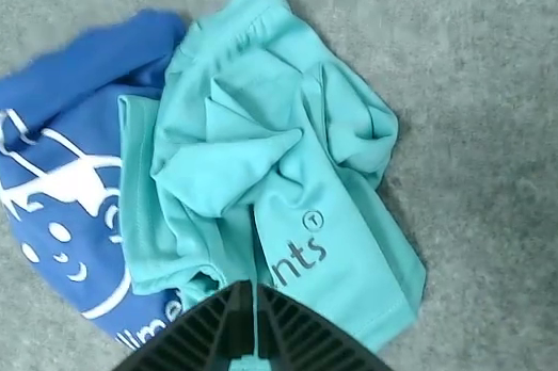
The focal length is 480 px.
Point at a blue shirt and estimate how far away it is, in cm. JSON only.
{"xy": [59, 200], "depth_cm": 24.8}
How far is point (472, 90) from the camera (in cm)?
27.9
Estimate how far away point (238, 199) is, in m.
0.252
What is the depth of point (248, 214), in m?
0.267
